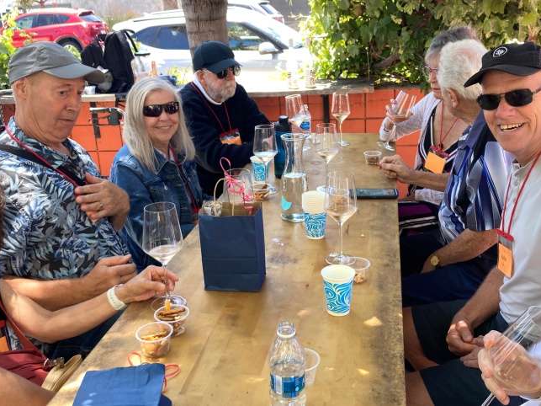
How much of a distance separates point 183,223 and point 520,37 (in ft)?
13.3

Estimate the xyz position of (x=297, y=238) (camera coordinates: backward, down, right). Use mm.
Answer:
(-2517, 163, 123)

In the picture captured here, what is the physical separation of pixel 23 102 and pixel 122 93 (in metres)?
3.19

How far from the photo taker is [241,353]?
1.69 m

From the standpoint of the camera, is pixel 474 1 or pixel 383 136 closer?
pixel 383 136

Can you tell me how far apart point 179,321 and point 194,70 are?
283 centimetres

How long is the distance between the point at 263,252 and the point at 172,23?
9.02m

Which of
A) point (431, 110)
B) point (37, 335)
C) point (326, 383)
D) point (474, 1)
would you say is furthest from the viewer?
point (474, 1)

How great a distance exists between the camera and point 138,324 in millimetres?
1903

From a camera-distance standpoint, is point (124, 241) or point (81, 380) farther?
point (124, 241)

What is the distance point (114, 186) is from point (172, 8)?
2059cm

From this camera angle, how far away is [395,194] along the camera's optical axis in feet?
9.81

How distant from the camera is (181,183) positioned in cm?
336

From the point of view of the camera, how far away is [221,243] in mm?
2013

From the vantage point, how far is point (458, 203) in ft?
9.38

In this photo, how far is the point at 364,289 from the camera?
2035 millimetres

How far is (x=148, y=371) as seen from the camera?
1497 mm

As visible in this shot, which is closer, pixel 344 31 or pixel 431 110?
pixel 431 110

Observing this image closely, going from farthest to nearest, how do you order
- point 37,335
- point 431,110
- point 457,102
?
1. point 431,110
2. point 457,102
3. point 37,335

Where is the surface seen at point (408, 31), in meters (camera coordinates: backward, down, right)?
(-5.50, -1.72, 1.38)

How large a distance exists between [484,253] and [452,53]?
1.12m

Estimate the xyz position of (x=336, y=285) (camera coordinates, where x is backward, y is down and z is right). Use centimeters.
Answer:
(-182, 27, 22)

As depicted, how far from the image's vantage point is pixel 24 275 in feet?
8.39
